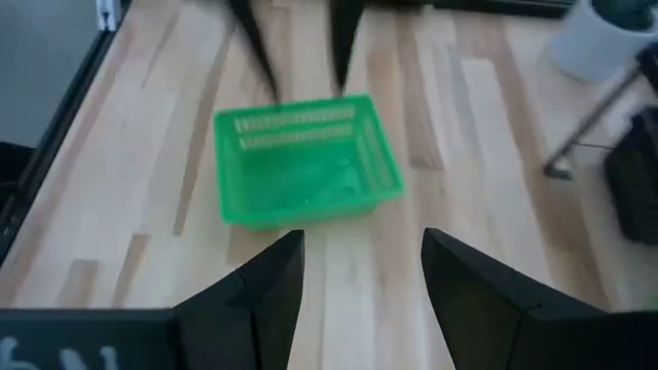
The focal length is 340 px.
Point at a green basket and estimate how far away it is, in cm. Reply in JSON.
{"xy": [303, 159], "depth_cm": 36.0}
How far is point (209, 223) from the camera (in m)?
0.32
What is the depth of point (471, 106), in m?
0.42
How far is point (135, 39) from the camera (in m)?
0.43
